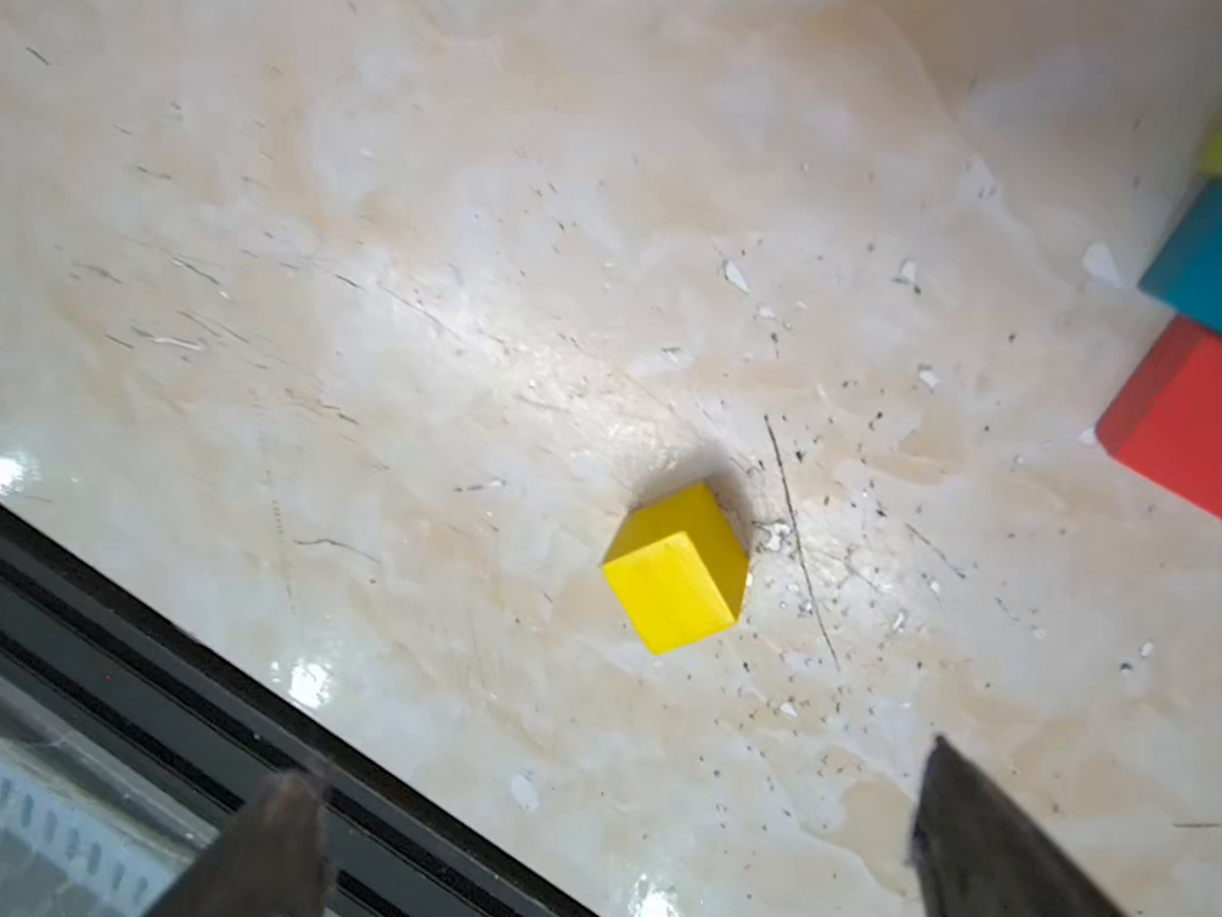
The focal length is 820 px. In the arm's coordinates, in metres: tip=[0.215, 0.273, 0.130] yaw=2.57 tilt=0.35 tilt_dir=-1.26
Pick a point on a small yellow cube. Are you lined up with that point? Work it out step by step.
Small yellow cube: at (675, 566)
Going straight down, the gripper lands at: (753, 442)
Offset right in the image: about -0.014 m
Offset up in the image: about -0.022 m
Image right, in the arm's axes = (cos(yaw), sin(yaw)) = (cos(2.57), sin(2.57)) = (-0.841, 0.541)
Image up, in the arm's axes = (-sin(yaw), cos(yaw)) = (-0.541, -0.841)
Move = offset right * image right + offset up * image up = -0.014 * (-0.841, 0.541) + (-0.022) * (-0.541, -0.841) = (0.024, 0.011) m
Goal = tip + move = (0.215, 0.273) + (0.024, 0.011) = (0.239, 0.284) m
Distance to move = sqrt(0.024^2 + 0.011^2) = 0.026 m
Lined up (within 0.02 m)? 0.026 >= 0.02, so no
